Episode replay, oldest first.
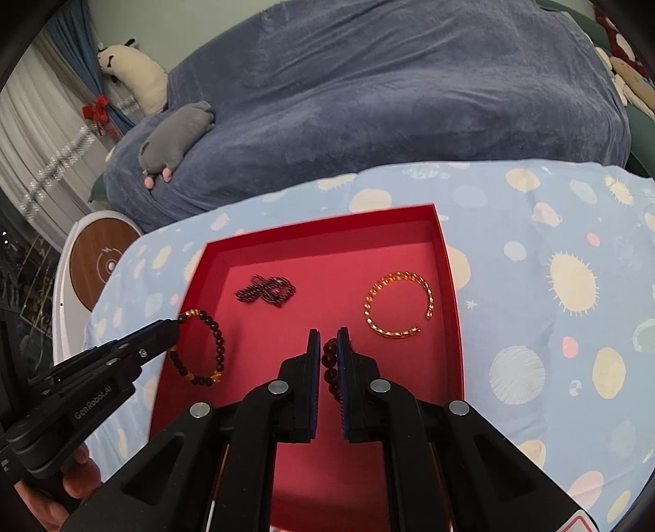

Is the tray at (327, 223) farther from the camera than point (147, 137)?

No

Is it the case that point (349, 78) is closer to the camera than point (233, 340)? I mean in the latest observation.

No

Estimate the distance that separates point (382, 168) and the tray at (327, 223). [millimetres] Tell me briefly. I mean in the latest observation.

Roughly 153 mm.

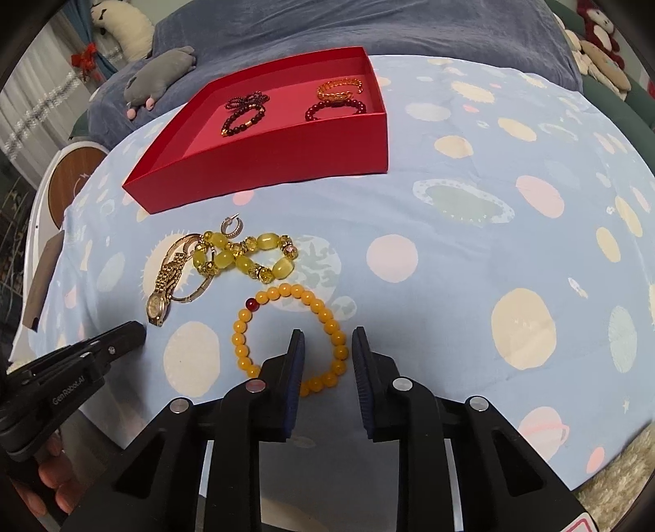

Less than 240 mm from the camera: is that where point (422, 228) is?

Yes

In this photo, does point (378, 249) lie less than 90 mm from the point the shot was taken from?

No

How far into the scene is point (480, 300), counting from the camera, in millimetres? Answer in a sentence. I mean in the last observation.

It's roughly 120 mm from the lens.

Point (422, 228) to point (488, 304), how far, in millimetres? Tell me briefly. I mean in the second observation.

60 mm or so.

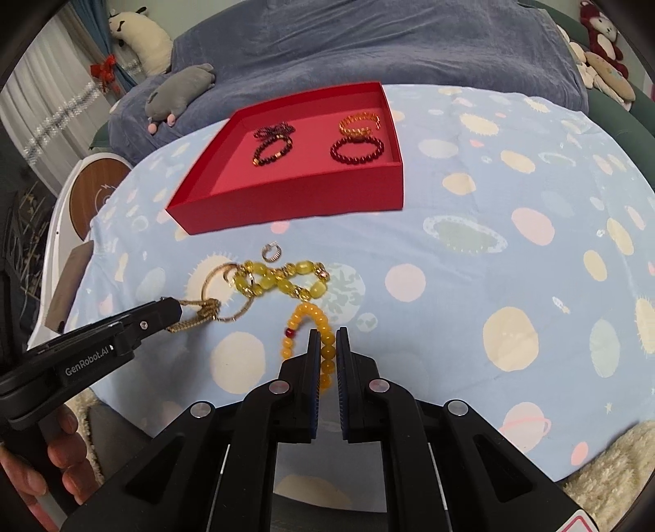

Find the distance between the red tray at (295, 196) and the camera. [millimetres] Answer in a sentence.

It's roughly 208 mm from the lens.

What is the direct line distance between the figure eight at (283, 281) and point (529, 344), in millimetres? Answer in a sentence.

They're about 192 mm apart.

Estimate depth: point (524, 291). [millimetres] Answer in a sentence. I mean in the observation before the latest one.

Point (524, 291) sits about 116 mm away.

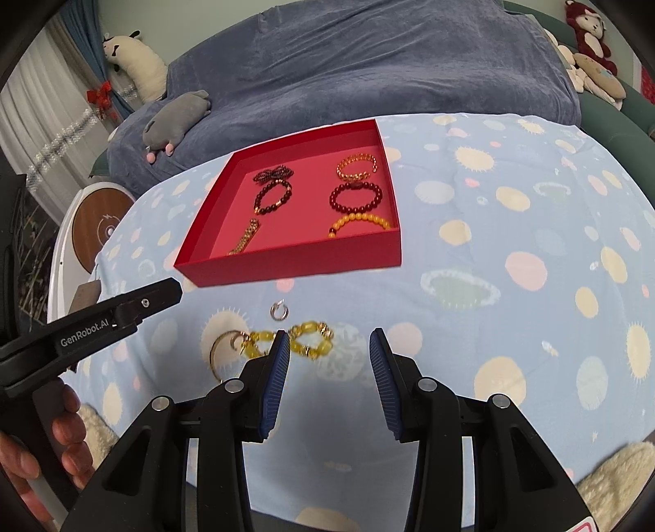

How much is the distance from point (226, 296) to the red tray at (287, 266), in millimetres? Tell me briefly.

~86 mm

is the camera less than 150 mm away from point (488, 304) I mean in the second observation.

Yes

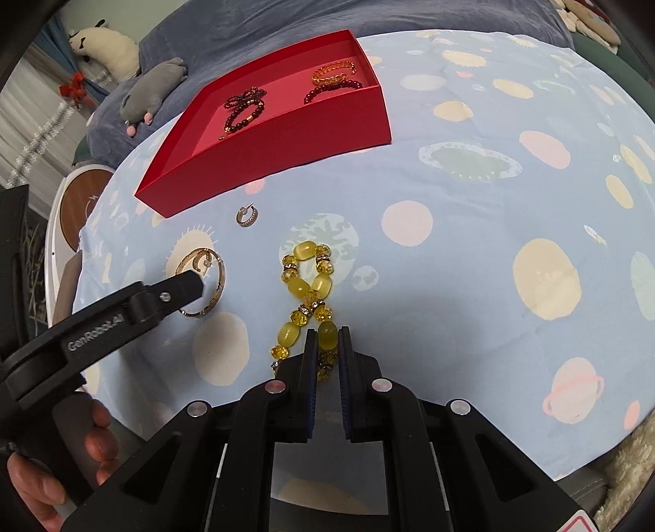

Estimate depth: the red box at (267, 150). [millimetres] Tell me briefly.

Roughly 168 mm.

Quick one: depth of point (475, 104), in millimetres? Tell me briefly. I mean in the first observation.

Depth: 489 mm.

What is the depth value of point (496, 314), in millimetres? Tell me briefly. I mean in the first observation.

About 169 mm.

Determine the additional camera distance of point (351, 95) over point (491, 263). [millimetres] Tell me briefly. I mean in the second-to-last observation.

Approximately 511 mm.

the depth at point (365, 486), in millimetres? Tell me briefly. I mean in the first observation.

Close to 131 mm.

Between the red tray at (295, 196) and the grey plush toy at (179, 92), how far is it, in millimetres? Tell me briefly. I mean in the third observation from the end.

Roughly 1198 mm.

